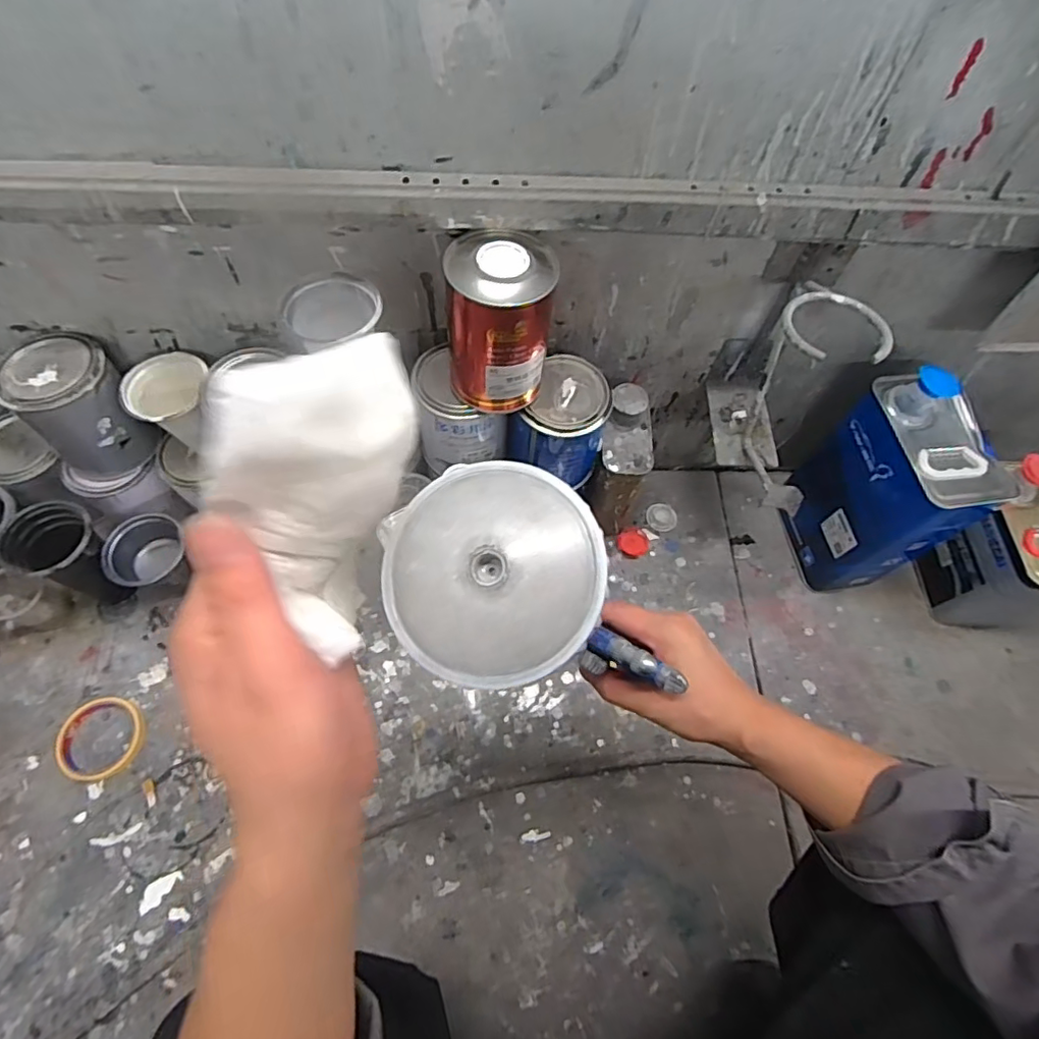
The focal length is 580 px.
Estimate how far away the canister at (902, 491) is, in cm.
73.0
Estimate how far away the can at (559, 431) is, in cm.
67.5
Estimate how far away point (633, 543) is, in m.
0.828
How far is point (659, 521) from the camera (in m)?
0.851
